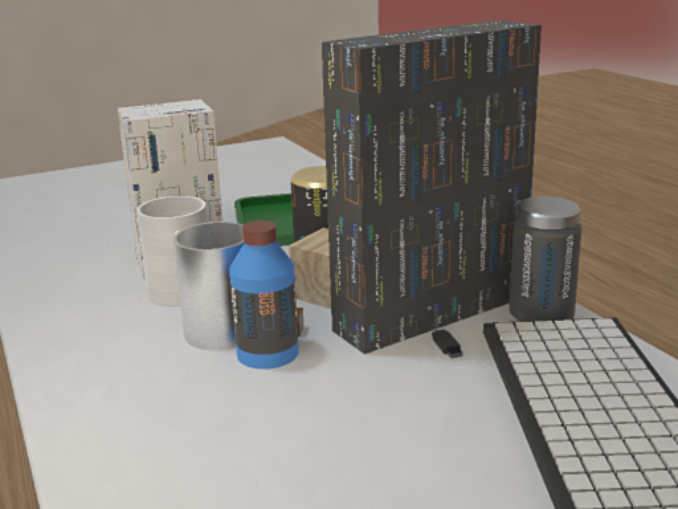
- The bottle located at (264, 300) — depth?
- The camera is 0.733 metres from the bottle located at (264, 300).
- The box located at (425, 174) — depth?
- The camera is 0.750 metres from the box located at (425, 174).
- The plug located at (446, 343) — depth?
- The camera is 0.774 metres from the plug located at (446, 343).
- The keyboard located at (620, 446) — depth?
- The camera is 0.611 metres from the keyboard located at (620, 446).
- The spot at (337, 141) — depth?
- The camera is 0.730 metres from the spot at (337, 141).
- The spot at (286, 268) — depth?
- The camera is 0.738 metres from the spot at (286, 268).
